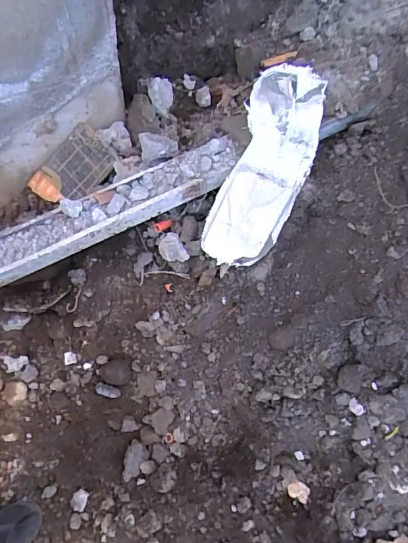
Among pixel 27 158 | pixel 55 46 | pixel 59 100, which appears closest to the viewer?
pixel 55 46

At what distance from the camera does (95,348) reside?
0.948 meters

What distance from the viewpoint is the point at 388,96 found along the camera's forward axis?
79.2cm

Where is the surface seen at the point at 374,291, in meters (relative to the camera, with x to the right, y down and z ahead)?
(0.292, 0.034, 0.731)

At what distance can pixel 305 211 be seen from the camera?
779 mm

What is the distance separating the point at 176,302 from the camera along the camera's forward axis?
3.063ft

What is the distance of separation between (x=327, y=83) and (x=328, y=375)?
52.6 centimetres

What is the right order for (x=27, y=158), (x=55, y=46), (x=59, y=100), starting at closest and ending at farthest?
(x=55, y=46) < (x=59, y=100) < (x=27, y=158)

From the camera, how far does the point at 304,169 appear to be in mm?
764

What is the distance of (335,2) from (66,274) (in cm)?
74.3

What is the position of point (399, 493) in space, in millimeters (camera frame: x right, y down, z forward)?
(322, 367, 705)

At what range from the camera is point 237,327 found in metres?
0.868

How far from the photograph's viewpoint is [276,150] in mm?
743

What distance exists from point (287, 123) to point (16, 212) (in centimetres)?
63.0

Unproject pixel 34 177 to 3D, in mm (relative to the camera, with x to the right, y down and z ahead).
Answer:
(-359, -200, 904)

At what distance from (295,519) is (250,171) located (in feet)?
2.052

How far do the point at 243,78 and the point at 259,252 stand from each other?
1.274ft

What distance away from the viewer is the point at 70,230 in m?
0.762

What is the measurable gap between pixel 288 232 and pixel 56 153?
1.639 feet

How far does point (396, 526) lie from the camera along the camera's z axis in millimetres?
710

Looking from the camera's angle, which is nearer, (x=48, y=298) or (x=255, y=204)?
(x=255, y=204)

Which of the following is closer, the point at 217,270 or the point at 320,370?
the point at 320,370

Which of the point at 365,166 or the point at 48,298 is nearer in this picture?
the point at 365,166
